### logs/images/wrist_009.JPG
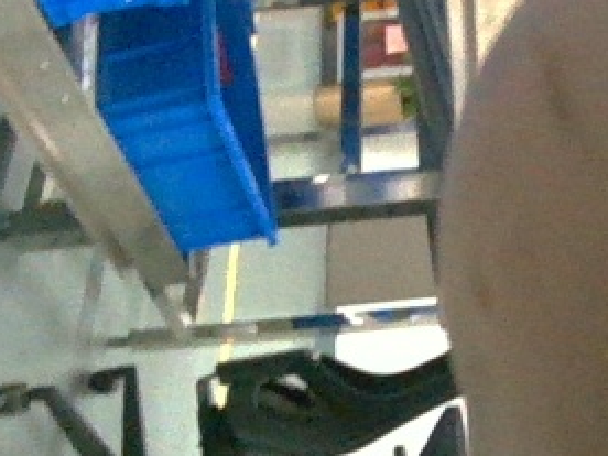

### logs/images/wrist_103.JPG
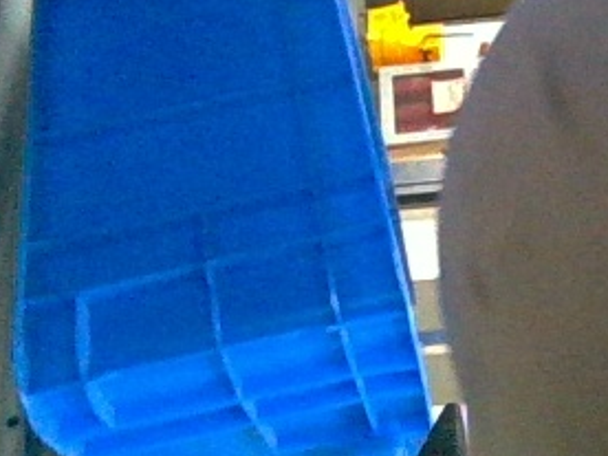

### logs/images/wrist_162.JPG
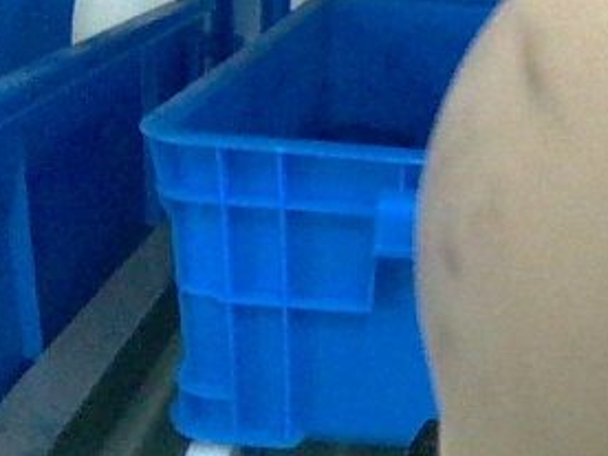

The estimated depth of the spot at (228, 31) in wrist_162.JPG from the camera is 85.3 cm.
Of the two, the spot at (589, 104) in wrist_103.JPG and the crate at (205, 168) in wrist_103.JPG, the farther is the crate at (205, 168) in wrist_103.JPG.
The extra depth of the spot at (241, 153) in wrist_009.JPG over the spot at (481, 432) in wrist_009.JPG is 123.1 cm.
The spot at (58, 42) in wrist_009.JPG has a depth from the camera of 109.5 cm.
